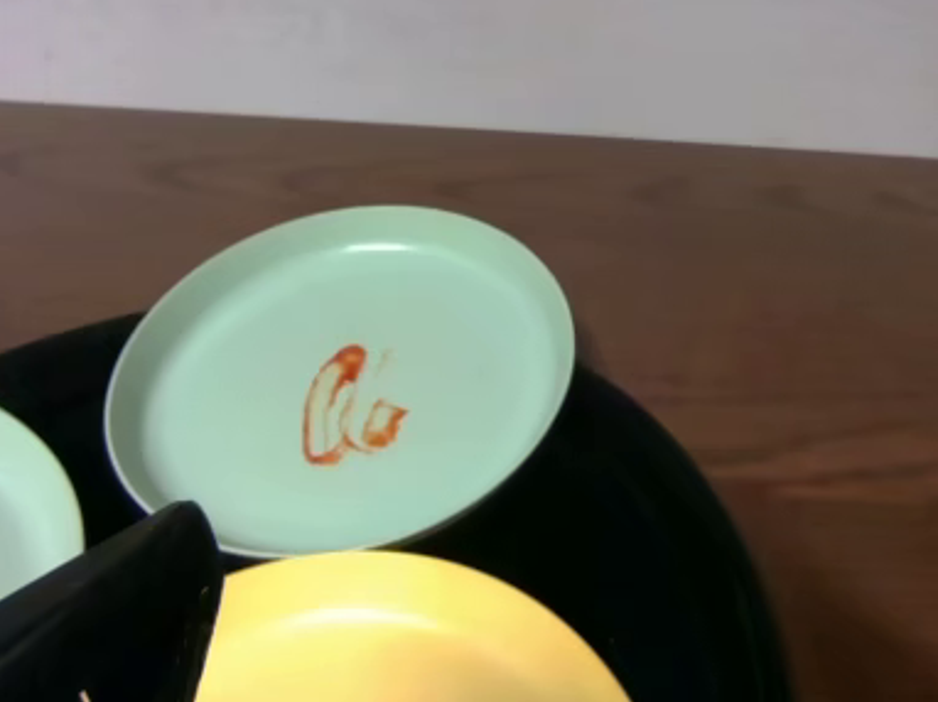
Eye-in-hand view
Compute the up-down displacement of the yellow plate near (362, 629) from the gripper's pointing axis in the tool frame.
down 138 mm
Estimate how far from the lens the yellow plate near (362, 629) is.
about 249 mm
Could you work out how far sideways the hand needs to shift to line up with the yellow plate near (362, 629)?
left 71 mm
